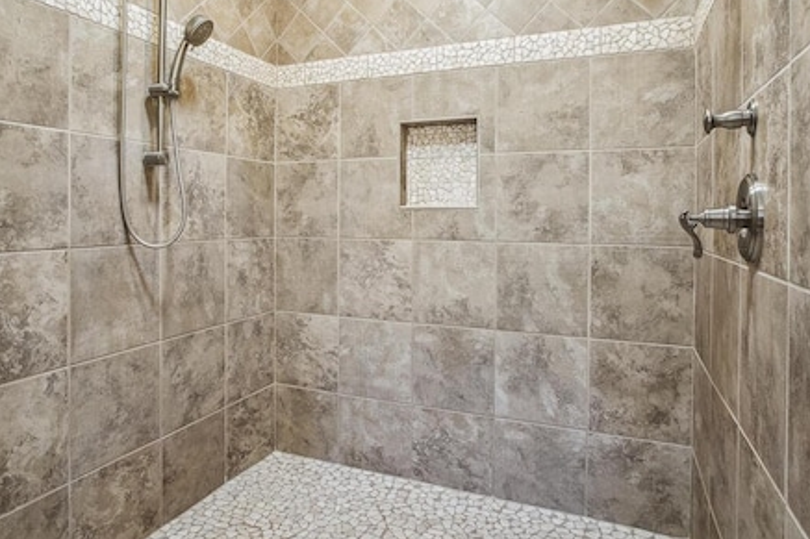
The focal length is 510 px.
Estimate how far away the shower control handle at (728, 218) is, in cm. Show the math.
Edge pixels: (750, 174), (750, 264)
Actual size: about 16.9 cm
Size in pixels = 264 - 174 = 90 px
Depth = focal length * actual size / size in pixels = 510 * 16.9 / 90 = 95.8 cm
